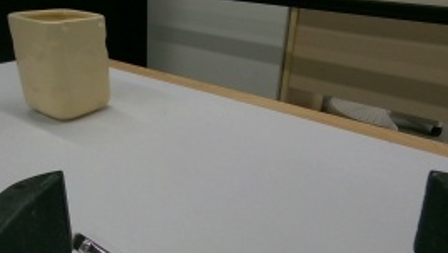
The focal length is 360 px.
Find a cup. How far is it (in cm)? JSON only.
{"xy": [56, 34], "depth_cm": 36.4}
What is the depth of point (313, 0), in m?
1.088
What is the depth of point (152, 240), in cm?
24.5
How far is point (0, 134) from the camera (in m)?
0.378
